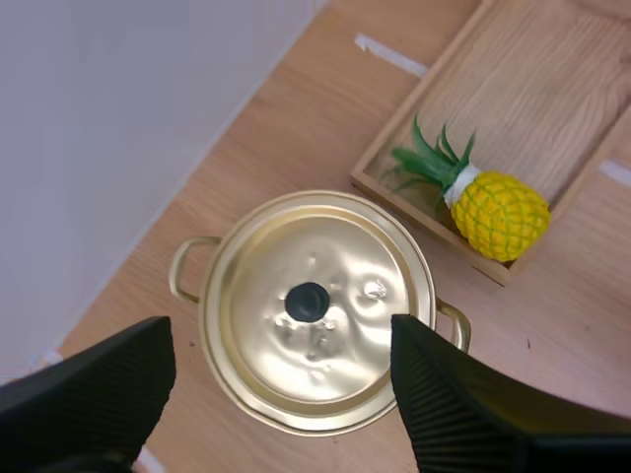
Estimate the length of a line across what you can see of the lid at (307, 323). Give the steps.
Physical size ≈ 16.9 cm
Edge pixels: (259, 418), (369, 203)
Apparent size = √((369 − 259)² + (418 − 203)²) = 242 px
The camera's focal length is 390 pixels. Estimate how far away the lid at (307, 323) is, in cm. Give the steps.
Distance from the camera = focal length × physical size / apparent size = 390 × 16.9 / 242 = 27.2 cm
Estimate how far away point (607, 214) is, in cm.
31.0
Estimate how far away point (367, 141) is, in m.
0.369
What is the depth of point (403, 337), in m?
0.102
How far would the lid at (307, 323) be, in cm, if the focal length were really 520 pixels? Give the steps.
Distance from the camera = focal length × physical size / apparent size = 520 × 16.9 / 242 = 36.3 cm
